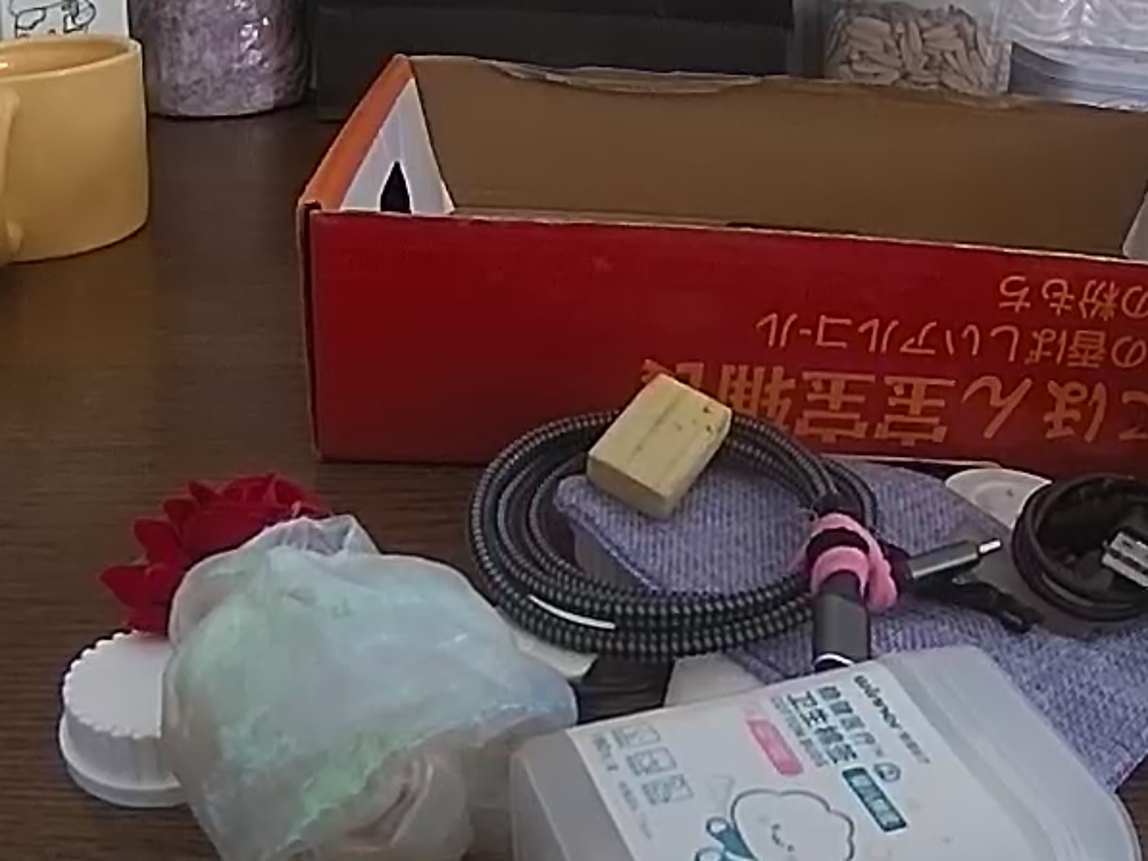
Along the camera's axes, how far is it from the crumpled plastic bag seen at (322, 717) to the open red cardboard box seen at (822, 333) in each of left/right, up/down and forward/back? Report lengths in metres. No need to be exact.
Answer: right by 0.10 metres / up by 0.08 metres / forward by 0.15 metres
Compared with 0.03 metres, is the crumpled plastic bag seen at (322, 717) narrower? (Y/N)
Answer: N
